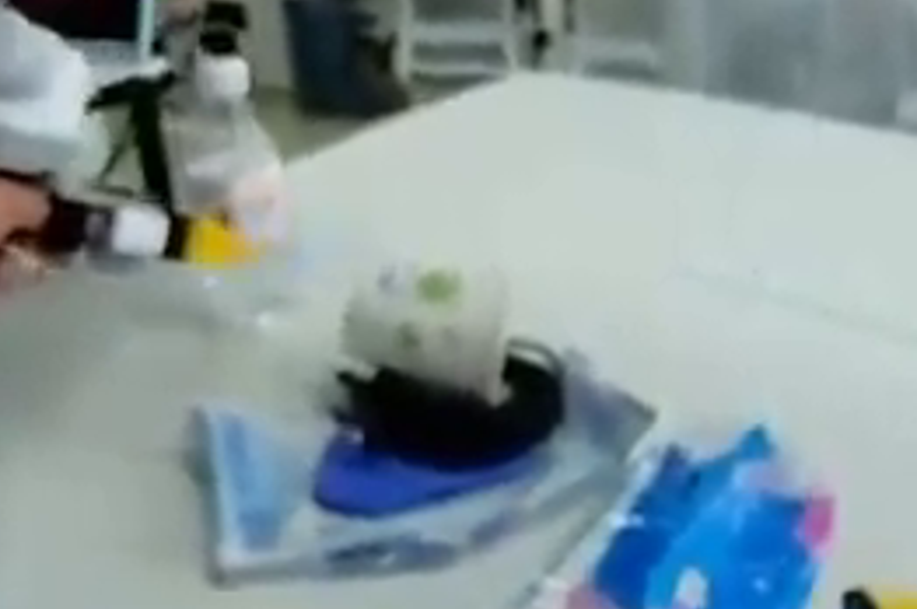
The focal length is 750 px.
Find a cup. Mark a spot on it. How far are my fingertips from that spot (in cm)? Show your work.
Where the fingertips would meet: at (460, 569), depth ≈ 12.8 cm
Cup: at (428, 323), depth ≈ 36.4 cm
Forward = object depth - fingertip depth = 36.4 - 12.8 = 23.6 cm
Right of the fingertips ≈ 0.4 cm
Down from the fingertips ≈ -2.7 cm
Total distance = sqrt(forward^2 + right^2 + down^2) = sqrt(23.6^2 + 0.4^2 + (-2.7)^2) = 23.8 cm
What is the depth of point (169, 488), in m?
0.355
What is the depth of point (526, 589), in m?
0.290
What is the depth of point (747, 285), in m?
0.510
